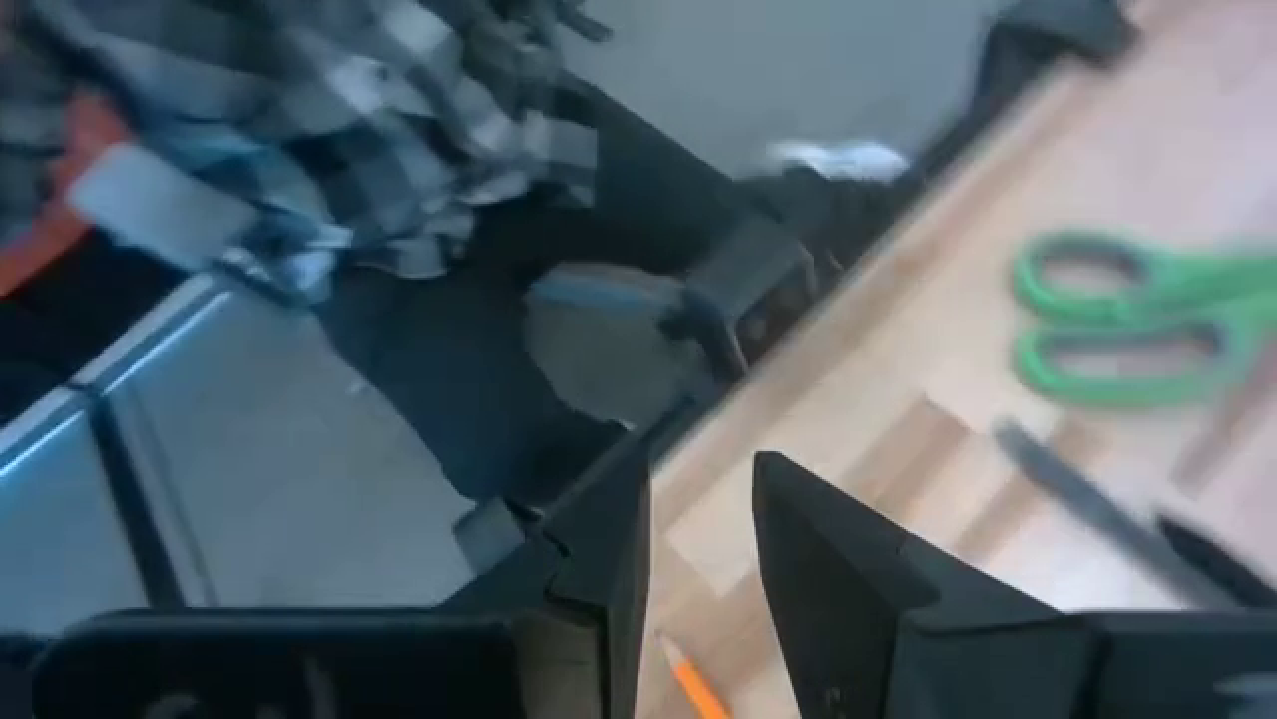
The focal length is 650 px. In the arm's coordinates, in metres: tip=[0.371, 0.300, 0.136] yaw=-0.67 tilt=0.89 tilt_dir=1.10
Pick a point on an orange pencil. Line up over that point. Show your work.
Orange pencil: pixel (697, 688)
Where the gripper would land: (763, 605)
Gap right in the image ≈ -0.024 m
Gap up in the image ≈ -0.027 m
Image right, in the arm's axes = (cos(yaw), sin(yaw)) = (cos(-0.67), sin(-0.67)) = (0.784, -0.621)
Image up, in the arm's axes = (-sin(yaw), cos(yaw)) = (0.621, 0.784)
Move = gap right × image right + gap up × image up = -0.024 × (0.784, -0.621) + (-0.027) × (0.621, 0.784) = (-0.036, -0.006) m
Goal = tip + move = (0.371, 0.300) + (-0.036, -0.006) = (0.335, 0.294) m
Length of the move = √((-0.036)² + (-0.006)²) = 0.036 m
Already lined up (within 0.02 m)? 0.036 ≥ 0.02, so no
